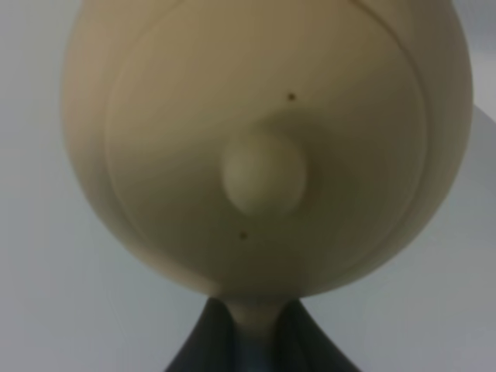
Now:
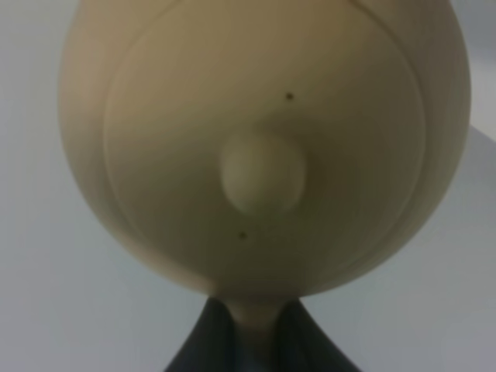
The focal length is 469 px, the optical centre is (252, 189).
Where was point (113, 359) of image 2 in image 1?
[99, 309]
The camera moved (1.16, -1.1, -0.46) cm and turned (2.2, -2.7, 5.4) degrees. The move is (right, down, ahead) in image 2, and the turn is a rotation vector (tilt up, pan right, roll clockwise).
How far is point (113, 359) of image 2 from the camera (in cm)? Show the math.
In image 1: (99, 309)
Lens distortion: small
With the camera's turn undone = (99, 309) rotated by (-2.2, 2.7, -5.4) degrees = (134, 339)
Shift in x = 134 - 113 = 21 px
Pixels from centre = 134 - 252 = -118 px
Depth = (focal length * move right - pixels from centre * move ahead) / shift = (469 * 1.16 - (-118) * (-0.46)) / 21 = (544.04 - 54.28) / 21 = 489.76 / 21 = 23.3 cm
